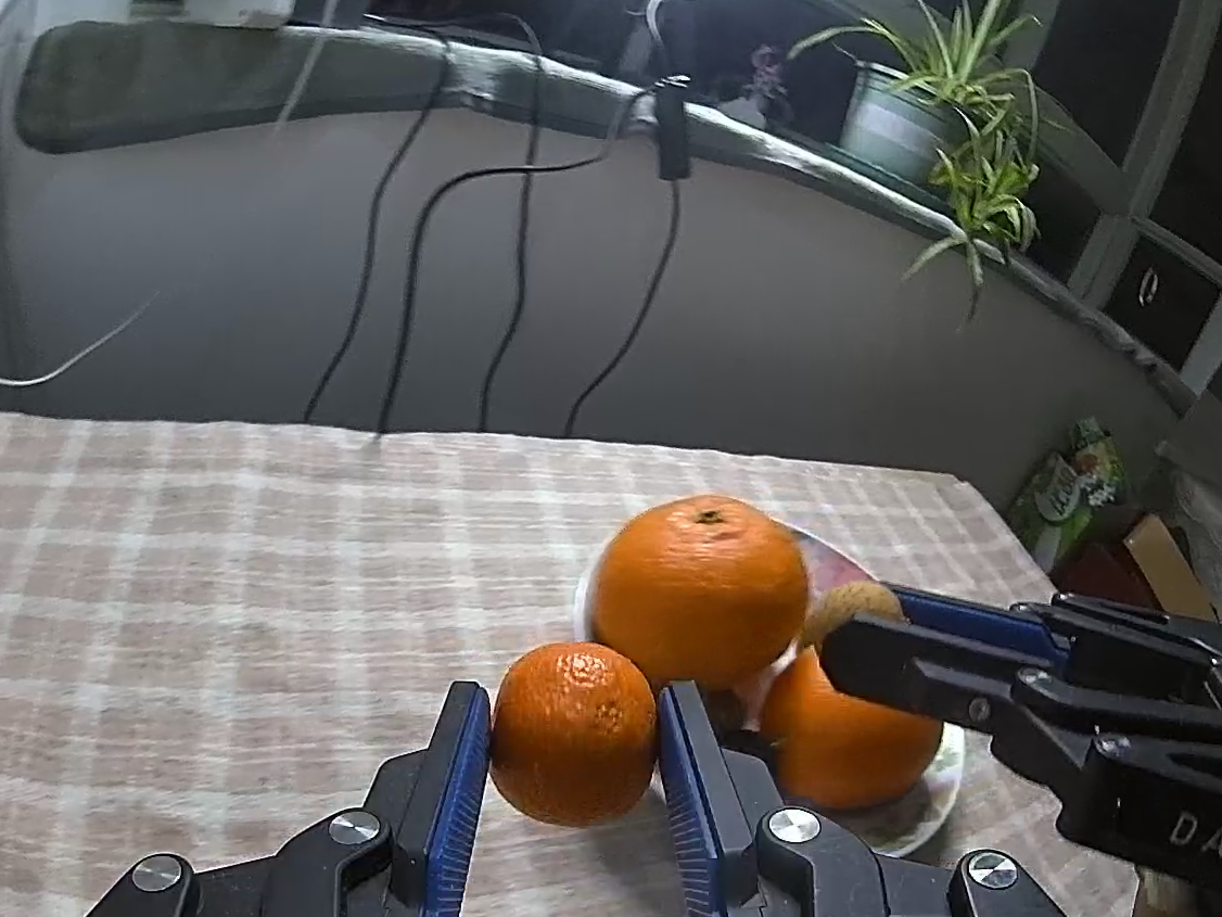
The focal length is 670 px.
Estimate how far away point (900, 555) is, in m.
0.404
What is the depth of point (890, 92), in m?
0.475
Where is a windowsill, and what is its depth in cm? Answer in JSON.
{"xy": [370, 79], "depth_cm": 32.6}
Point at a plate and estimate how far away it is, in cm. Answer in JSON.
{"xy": [923, 817], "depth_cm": 21.1}
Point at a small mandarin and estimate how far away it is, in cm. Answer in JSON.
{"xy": [574, 734], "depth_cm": 11.1}
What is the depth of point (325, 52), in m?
0.308
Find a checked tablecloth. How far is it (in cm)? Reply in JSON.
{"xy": [100, 622], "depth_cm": 20.5}
